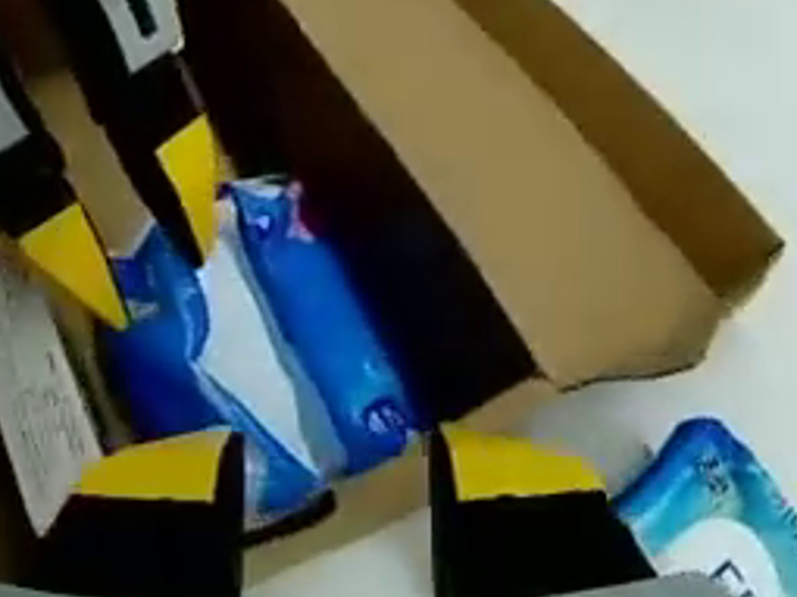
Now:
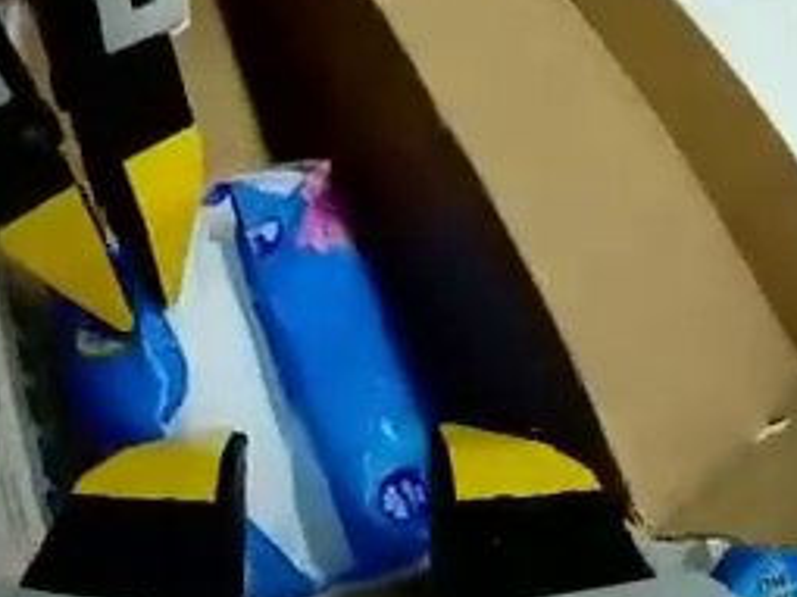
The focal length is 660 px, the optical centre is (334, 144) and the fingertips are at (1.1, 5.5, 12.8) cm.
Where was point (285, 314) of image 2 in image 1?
[281, 283]
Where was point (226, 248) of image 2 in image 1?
[229, 233]
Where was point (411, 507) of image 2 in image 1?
[389, 425]
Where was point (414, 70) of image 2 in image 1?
[344, 88]
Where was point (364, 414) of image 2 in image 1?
[349, 359]
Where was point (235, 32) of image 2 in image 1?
[200, 79]
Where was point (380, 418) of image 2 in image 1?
[362, 362]
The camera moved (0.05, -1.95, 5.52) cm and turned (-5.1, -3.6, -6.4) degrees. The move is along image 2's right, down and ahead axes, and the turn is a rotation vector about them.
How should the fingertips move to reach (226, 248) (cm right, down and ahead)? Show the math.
In image 1: (229, 233)
Lens distortion: small
With the camera's turn undone = (229, 233) rotated by (5.1, 3.6, 6.4) degrees = (266, 164)
Parallax in y = 164 − 248 = -84 px
Pixels from centre = 164 − 144 = 20 px
Depth = (focal length × move down − pixels from centre × move ahead) ÷ parallax = (660 × (-1.95) − 20 × 5.52) ÷ (-84) = (-1287 − 110.4) ÷ (-84) = -1397.4 ÷ (-84) = 16.6 cm
Right of the camera = (x − centre x) × depth ÷ focal length = (226 − 334) × 16.6 ÷ 660 = -2.7 cm
Down from the camera = (y − centre y) × depth ÷ focal length = (248 − 144) × 16.6 ÷ 660 = 2.6 cm
Offset = (right, down, depth) − fingertips = (-2.7, 2.6, 16.6) − (1.1, 5.5, 12.8) = (-3.8, -2.9, 3.8) cm
Is that point where the fingertips would close? no
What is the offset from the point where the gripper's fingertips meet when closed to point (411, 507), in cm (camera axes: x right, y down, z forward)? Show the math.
In image 1: (389, 425)
Lens distortion: too large to triangulate
Depth by eye ≈ 13.6 cm
Right of the camera ≈ 1.8 cm
Down from the camera ≈ 8.5 cm
Offset = (right, down, depth) − fingertips = (1.8, 8.5, 13.6) − (1.1, 5.5, 12.8) = (0.7, 3.0, 0.8) cm
Is that point where the fingertips would close? no
